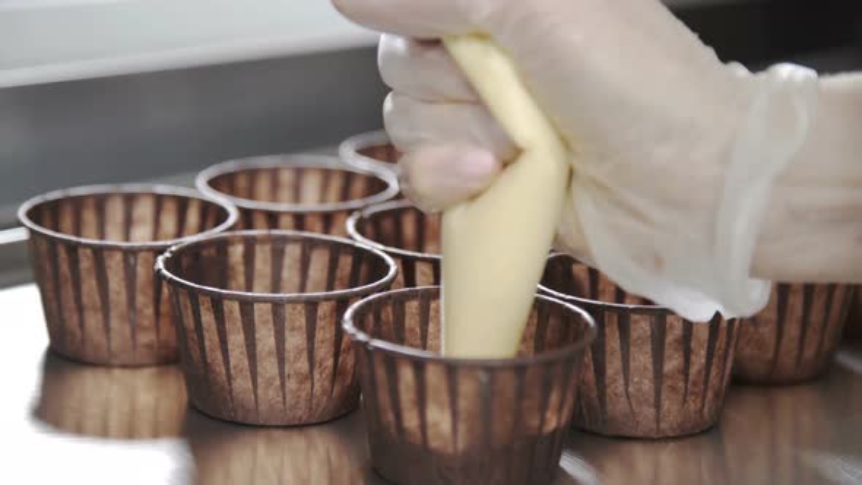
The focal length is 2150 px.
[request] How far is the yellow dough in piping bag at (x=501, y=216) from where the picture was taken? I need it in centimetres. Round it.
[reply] Roughly 56cm.
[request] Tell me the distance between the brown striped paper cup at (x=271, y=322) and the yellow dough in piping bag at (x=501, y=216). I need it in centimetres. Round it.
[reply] Roughly 8cm in a straight line.
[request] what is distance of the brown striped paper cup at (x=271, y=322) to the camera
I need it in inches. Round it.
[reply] It's roughly 23in from the lens.
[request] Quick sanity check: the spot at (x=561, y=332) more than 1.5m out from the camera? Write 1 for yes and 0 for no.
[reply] 0
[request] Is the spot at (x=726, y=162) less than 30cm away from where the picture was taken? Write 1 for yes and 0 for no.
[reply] 0
